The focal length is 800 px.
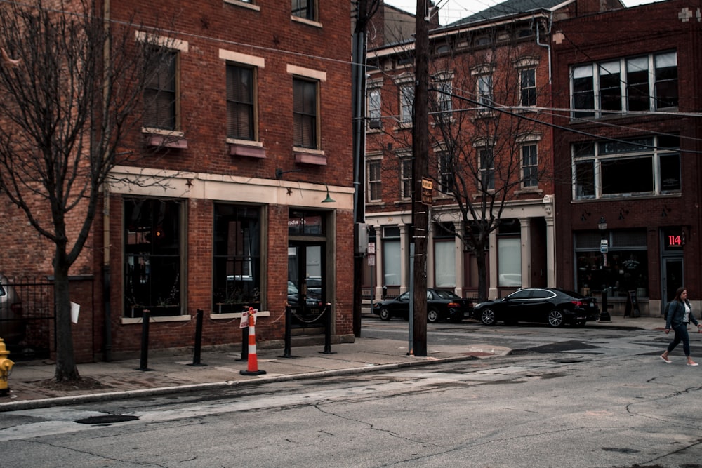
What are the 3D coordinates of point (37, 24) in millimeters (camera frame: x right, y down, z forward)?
(-4753, -3172, 12070)

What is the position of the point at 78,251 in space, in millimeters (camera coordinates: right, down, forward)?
(-4243, 273, 12383)

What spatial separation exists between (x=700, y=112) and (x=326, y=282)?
19.4m

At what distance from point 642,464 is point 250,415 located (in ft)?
15.9

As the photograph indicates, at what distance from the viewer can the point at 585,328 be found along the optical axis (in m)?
27.9

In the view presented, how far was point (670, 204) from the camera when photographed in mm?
32250

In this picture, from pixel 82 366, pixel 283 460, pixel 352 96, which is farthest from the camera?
pixel 352 96

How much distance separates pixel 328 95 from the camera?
65.7ft

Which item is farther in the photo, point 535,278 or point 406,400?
point 535,278

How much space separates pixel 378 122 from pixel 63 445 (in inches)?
1283

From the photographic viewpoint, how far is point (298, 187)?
1925cm

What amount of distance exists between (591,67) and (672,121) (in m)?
4.32

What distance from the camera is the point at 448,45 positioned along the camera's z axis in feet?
106

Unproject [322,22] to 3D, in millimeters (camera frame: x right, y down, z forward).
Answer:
(-715, -5335, 20031)

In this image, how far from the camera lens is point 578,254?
114ft

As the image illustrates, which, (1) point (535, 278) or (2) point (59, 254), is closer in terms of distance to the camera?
(2) point (59, 254)

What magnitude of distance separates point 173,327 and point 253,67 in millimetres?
6236

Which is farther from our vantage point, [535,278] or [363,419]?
[535,278]

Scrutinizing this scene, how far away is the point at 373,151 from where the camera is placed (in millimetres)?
40375

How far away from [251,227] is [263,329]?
2390 mm

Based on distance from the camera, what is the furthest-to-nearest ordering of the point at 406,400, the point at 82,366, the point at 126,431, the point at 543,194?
the point at 543,194, the point at 82,366, the point at 406,400, the point at 126,431

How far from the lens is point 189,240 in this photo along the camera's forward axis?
56.3 ft

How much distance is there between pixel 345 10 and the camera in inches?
811
